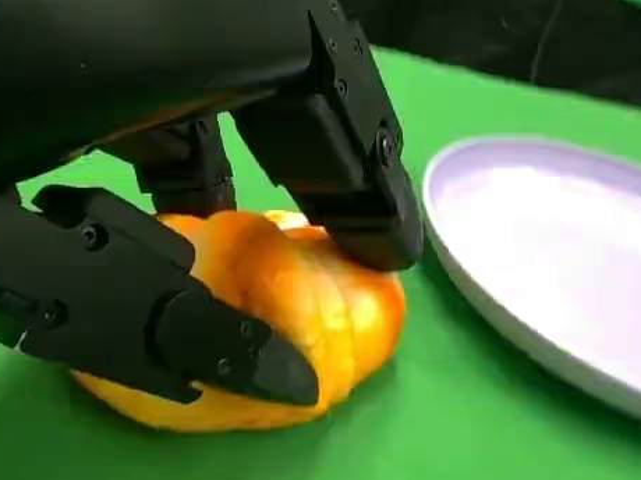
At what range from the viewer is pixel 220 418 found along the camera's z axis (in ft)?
0.444

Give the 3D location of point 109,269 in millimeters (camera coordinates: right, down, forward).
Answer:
(-34, 5, 88)

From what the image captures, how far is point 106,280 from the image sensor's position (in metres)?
0.088

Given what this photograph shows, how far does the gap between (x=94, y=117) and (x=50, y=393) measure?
0.360 feet

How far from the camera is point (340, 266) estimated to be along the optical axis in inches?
5.78

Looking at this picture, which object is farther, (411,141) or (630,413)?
(411,141)

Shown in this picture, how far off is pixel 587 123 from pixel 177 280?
0.434 meters

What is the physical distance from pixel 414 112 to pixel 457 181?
136 millimetres

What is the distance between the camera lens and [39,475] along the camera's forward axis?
130 millimetres

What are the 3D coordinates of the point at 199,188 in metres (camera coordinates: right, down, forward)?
(-0.034, -0.014, 0.153)

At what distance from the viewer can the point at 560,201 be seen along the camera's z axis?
293mm

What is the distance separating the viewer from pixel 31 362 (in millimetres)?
155

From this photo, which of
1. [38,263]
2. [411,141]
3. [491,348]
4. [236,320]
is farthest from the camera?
[411,141]

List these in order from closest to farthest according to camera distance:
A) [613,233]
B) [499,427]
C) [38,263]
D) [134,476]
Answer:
[38,263]
[134,476]
[499,427]
[613,233]

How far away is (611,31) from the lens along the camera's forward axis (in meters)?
0.811

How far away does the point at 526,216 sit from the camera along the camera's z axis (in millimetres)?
275

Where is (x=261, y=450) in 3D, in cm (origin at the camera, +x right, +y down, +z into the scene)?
(-1.6, 5.6, 14.7)

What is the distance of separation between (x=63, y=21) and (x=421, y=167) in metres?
0.266

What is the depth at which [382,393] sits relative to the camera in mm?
171

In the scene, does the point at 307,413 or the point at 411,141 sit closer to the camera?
the point at 307,413

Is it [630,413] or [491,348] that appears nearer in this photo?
[630,413]

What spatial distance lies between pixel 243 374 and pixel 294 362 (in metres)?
0.017
